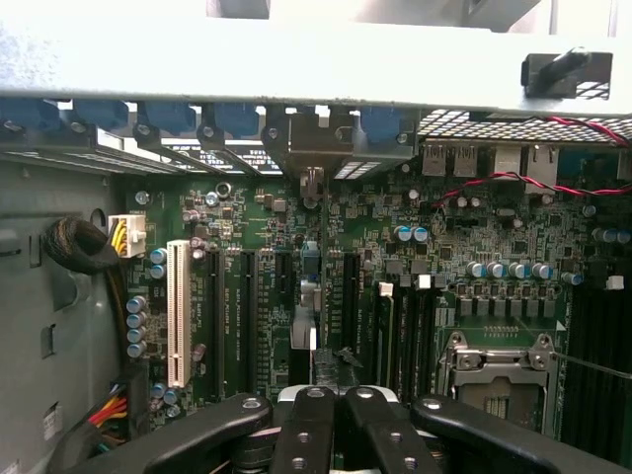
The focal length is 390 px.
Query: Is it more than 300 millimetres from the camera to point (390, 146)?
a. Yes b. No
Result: b.
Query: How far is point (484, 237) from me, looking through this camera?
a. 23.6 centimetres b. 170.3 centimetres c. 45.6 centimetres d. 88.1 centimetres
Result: a.
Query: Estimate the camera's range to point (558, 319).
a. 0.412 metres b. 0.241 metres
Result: b.
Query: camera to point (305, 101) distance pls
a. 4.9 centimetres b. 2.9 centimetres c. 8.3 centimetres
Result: c.
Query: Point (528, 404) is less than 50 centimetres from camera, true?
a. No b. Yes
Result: b.
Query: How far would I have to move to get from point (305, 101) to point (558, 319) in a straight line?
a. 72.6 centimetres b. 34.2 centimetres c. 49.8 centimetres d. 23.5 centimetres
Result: d.
